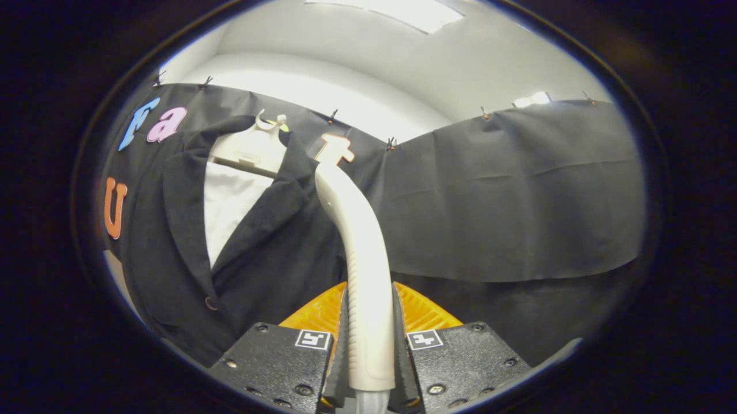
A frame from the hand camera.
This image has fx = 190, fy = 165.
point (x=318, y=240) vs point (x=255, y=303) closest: Point (x=255, y=303)
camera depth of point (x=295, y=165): 26.4 centimetres
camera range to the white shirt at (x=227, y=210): 18.9 centimetres
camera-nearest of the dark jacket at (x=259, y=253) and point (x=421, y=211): The dark jacket at (x=259, y=253)
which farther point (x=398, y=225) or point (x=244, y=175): Point (x=398, y=225)
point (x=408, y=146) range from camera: 86.0 centimetres
